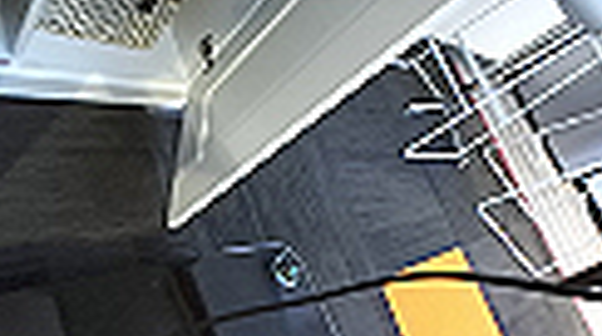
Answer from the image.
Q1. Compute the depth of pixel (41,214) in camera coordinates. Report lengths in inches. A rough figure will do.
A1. About 32 inches

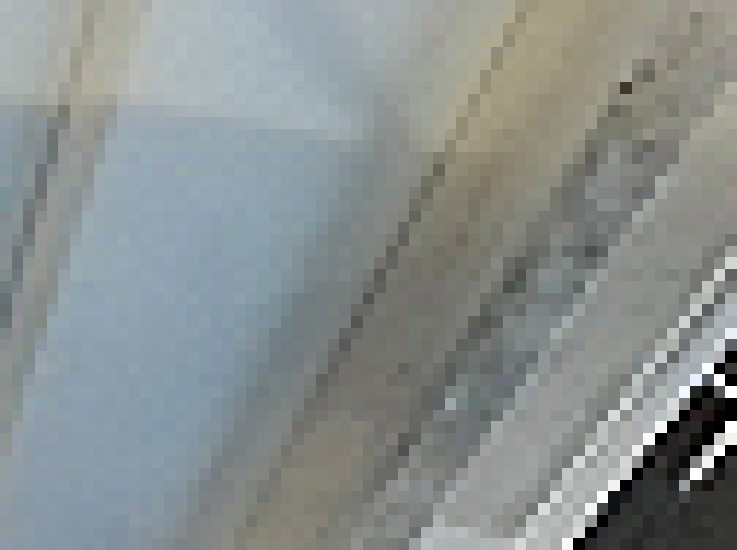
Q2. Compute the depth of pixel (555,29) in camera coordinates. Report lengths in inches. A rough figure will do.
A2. About 6 inches

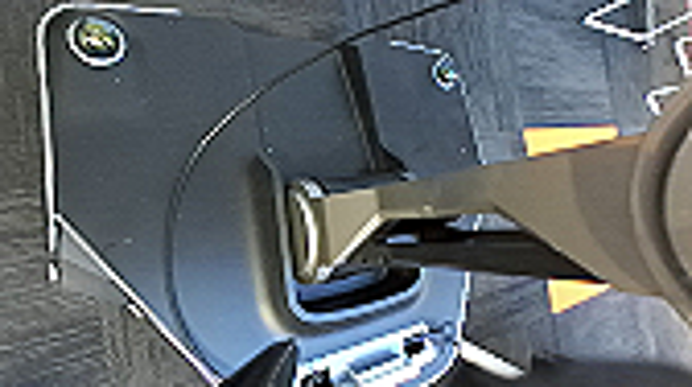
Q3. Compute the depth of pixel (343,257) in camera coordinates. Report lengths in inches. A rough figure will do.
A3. About 16 inches

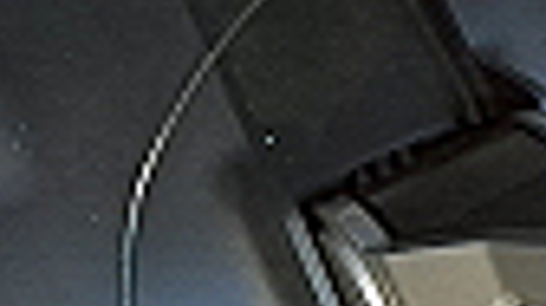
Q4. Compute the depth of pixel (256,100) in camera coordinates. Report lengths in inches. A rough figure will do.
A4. About 18 inches

